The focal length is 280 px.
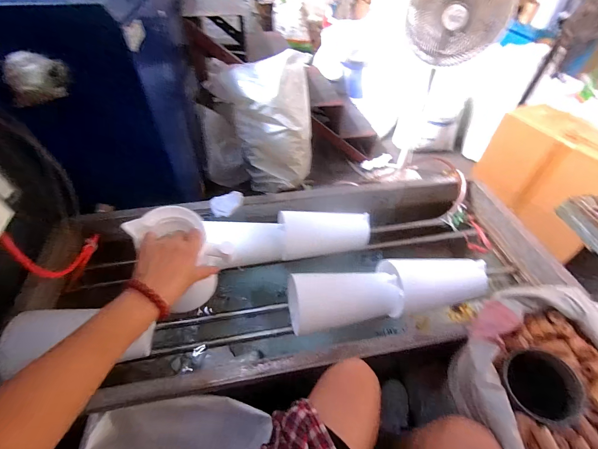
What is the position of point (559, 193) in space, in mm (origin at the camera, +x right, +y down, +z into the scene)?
(804, -96, 871)

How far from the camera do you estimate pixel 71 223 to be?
68.4 cm

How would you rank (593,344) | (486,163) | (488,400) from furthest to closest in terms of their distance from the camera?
(486,163) > (593,344) > (488,400)

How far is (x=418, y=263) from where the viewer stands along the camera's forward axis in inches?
30.77

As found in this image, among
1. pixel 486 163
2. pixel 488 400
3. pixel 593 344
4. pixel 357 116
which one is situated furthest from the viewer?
pixel 357 116

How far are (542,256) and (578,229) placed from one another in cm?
10.2

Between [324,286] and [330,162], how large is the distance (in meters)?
1.163

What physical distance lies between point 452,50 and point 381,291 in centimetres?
105.3

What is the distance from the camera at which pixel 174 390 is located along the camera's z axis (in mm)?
507

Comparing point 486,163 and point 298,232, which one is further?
point 486,163

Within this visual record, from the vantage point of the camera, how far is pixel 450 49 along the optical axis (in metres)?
1.125

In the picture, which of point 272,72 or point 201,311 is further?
point 272,72

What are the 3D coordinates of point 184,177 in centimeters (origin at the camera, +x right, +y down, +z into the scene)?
(-42.1, -17.5, 105.2)

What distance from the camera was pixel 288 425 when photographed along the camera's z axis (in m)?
0.425

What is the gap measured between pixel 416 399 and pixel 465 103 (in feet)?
5.779

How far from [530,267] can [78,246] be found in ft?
3.797

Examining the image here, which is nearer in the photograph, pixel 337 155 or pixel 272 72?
pixel 272 72

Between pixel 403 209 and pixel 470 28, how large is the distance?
756 mm

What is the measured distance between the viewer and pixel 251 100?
1.144 meters

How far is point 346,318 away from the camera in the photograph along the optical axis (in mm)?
688

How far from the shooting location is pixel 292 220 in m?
0.723

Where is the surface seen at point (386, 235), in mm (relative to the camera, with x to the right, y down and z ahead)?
(281, 36, 912)

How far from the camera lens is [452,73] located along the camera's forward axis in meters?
1.675
